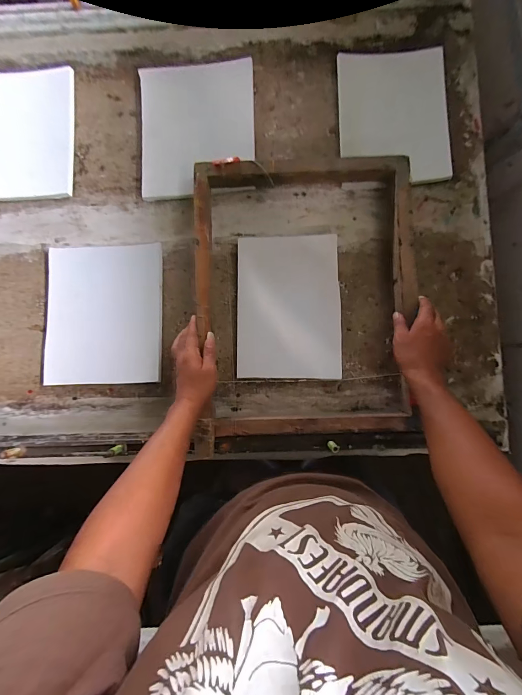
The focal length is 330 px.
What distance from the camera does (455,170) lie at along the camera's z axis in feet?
2.03

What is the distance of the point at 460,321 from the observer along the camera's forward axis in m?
0.62

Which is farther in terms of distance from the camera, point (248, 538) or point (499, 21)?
point (499, 21)

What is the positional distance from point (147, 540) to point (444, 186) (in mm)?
751

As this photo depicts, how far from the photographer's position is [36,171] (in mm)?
649

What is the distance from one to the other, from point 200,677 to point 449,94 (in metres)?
0.92

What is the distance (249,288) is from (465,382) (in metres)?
0.44

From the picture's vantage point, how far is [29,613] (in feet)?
0.87

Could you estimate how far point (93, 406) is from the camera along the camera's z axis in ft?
2.05

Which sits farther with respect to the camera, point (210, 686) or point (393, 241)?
point (393, 241)

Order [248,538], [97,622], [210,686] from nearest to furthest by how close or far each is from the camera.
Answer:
1. [210,686]
2. [97,622]
3. [248,538]

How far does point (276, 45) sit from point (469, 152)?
0.44 m

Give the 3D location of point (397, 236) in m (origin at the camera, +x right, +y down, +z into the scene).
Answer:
(0.248, -0.201, 0.594)

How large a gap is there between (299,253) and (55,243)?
1.583ft

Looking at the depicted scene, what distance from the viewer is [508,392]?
976 millimetres

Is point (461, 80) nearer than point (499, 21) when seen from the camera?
Yes

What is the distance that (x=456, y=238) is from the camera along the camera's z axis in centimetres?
62.6

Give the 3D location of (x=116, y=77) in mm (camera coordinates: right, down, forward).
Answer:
(-292, -548, 664)

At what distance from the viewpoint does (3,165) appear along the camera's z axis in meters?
0.65

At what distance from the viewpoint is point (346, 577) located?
291 mm

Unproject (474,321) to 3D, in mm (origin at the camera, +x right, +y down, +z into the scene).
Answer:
(405, -50, 622)

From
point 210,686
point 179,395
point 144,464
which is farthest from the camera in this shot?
point 179,395

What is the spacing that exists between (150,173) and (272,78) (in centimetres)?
31.1
